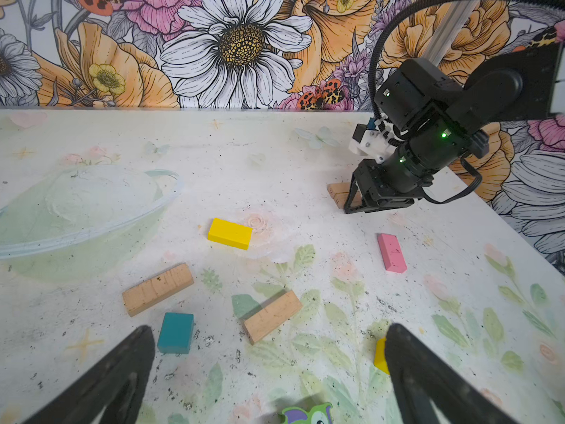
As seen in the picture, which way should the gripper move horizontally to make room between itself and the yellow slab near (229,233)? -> right
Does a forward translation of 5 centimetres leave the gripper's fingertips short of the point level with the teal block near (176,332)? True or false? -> true
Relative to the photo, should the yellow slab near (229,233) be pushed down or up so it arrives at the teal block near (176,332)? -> down
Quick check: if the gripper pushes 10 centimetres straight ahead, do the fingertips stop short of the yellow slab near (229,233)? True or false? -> true
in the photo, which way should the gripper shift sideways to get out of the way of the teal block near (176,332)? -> right
